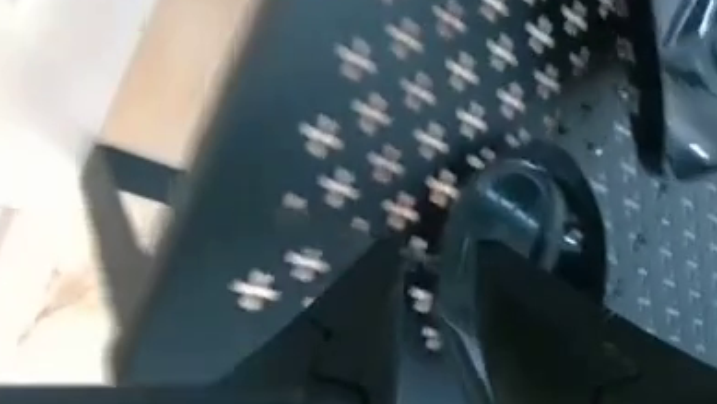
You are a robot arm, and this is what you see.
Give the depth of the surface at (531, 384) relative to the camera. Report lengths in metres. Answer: I'd say 0.078 m.
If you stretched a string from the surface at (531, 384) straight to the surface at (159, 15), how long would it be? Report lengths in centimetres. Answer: Around 21.1 cm.
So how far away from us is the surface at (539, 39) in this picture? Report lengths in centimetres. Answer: Approximately 12.7 cm.
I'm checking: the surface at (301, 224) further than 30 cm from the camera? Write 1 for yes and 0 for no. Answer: 0
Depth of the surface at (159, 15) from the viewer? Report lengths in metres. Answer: Close to 0.236 m.
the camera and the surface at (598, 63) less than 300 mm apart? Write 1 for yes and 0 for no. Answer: 1
